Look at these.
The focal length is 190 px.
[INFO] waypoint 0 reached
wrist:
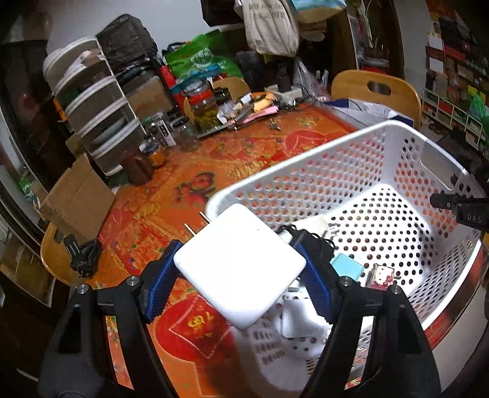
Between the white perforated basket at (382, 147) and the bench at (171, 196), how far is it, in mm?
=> Just about 479 mm.
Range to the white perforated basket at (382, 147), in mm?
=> Maybe 226 mm.
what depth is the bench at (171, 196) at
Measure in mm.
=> 472 mm, roughly.
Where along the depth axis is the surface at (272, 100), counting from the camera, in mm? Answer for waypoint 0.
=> 637 mm from the camera.
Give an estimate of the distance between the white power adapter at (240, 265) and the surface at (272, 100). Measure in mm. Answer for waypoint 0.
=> Best guess: 677 mm.
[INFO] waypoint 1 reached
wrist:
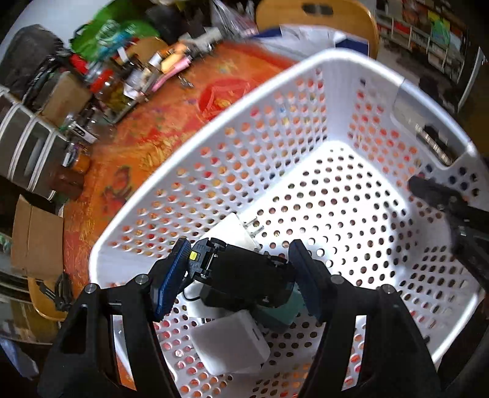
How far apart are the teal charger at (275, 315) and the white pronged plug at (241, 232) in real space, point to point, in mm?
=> Close to 92 mm.
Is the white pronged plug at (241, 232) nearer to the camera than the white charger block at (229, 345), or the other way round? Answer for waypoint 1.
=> The white charger block is the nearer one.
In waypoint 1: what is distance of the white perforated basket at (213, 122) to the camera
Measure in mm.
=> It's roughly 129 mm from the lens.
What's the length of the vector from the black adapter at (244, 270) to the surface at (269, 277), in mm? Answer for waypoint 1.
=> Straight line: 16 mm.
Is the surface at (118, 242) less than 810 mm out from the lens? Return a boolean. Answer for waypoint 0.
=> true
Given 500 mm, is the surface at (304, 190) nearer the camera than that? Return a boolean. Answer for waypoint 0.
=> true
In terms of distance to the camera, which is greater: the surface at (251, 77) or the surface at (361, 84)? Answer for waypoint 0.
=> The surface at (251, 77), by depth.
